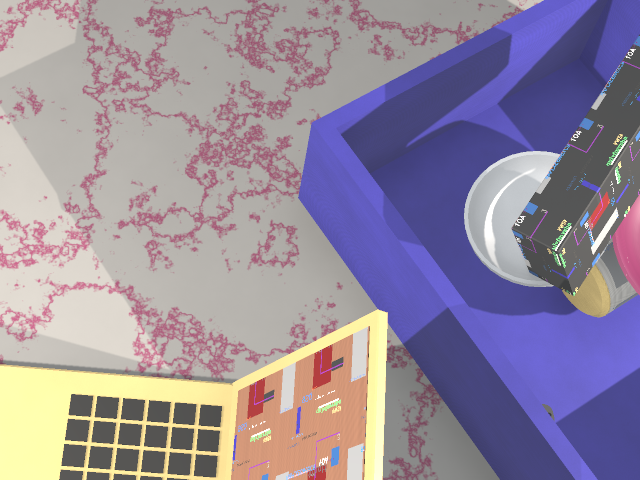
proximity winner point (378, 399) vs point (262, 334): Point (378, 399)
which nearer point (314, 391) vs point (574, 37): Point (314, 391)
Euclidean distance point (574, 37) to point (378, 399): 16.9 inches
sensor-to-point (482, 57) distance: 39.8 inches
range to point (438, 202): 42.1 inches
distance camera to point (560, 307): 40.9 inches
